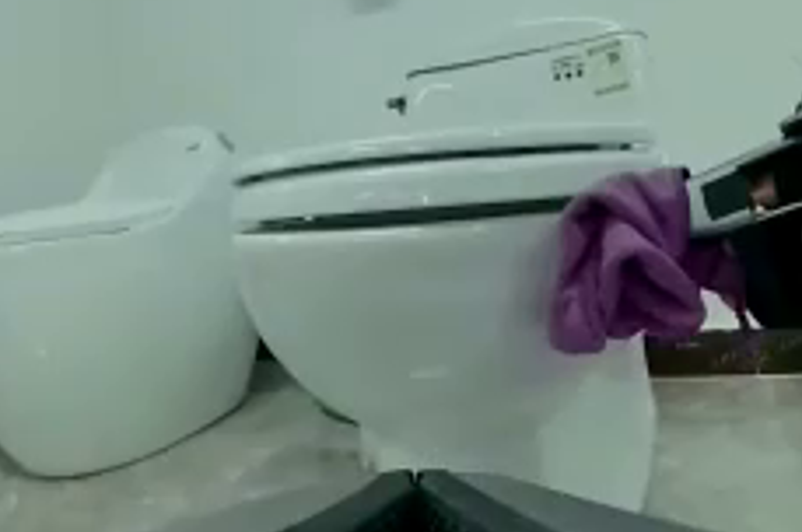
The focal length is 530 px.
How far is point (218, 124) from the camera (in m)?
1.48
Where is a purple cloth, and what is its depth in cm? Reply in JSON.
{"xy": [632, 271], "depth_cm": 27.3}
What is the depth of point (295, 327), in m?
0.32
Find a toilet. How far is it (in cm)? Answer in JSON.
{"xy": [96, 320], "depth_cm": 77.9}
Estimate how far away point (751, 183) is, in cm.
23.4
